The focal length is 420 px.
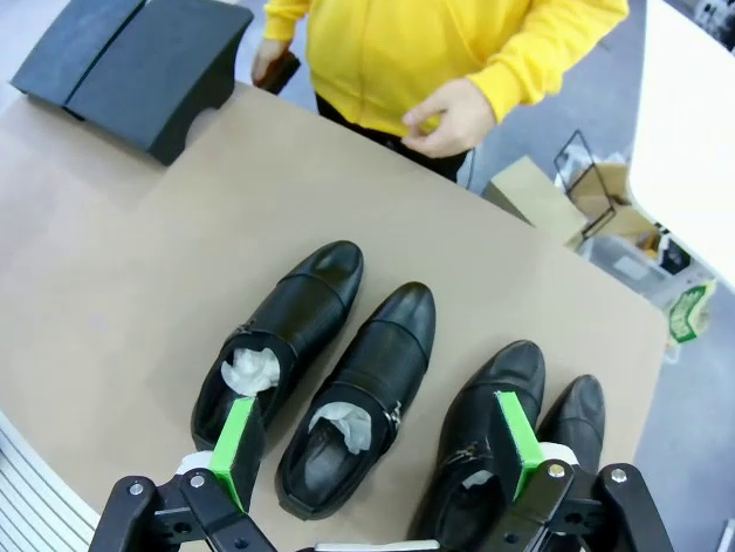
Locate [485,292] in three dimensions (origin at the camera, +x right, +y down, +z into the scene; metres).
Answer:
(0.142, 0.020, 0.501)

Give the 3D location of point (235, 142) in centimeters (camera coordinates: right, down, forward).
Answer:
(-18.3, -18.6, 55.5)

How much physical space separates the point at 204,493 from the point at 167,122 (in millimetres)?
516

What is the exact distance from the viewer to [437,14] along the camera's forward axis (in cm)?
50.1

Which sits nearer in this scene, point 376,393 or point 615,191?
point 376,393

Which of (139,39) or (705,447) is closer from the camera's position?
(139,39)

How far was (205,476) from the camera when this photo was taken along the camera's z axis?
0.304 feet

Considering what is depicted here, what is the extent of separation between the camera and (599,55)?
216.6cm

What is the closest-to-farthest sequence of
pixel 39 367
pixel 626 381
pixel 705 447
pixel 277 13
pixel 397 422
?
pixel 397 422 → pixel 39 367 → pixel 626 381 → pixel 277 13 → pixel 705 447

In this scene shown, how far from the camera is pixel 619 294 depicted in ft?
1.701

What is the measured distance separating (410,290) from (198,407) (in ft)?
0.810

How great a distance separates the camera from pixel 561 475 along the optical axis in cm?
8.9

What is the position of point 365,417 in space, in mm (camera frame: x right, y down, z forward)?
(-2, 121, 350)

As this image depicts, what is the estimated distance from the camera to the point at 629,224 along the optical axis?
1401 millimetres

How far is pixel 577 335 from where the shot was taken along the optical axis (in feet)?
1.607

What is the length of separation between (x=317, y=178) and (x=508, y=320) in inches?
11.77

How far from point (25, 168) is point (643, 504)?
80.0 cm

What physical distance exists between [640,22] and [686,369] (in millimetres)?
2775

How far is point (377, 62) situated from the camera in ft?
2.000

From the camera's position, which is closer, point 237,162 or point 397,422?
point 397,422

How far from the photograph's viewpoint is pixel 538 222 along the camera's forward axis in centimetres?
136.1

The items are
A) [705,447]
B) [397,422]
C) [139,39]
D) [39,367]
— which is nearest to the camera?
[397,422]

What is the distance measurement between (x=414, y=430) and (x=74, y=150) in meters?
0.634
